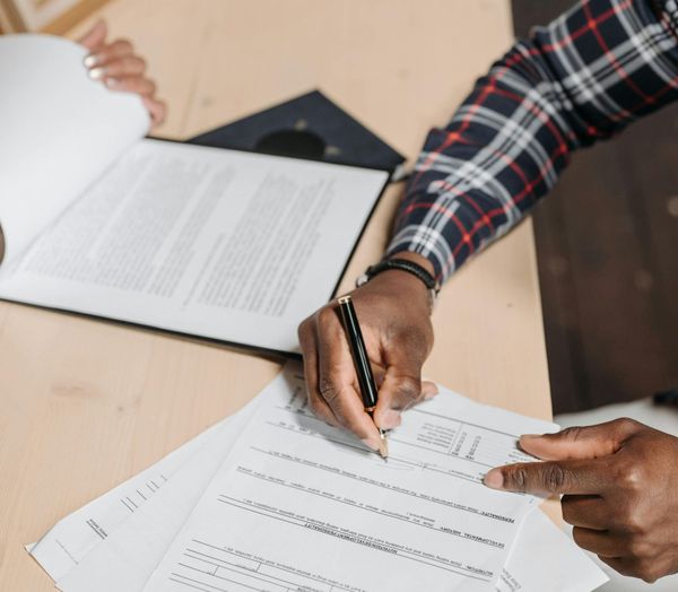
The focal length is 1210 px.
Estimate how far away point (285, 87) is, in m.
1.24
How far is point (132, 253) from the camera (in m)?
1.07
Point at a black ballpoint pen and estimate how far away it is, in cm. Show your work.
Position in the image: (361, 363)
Opposite edges: (344, 296), (385, 456)
Apparent size = sqrt((385 - 344)^2 + (456 - 296)^2) = 165 px
Physical size: about 12.5 cm
Depth = focal length * physical size / apparent size = 1210 * 12.5 / 165 = 91.7 cm
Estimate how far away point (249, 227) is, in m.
1.07
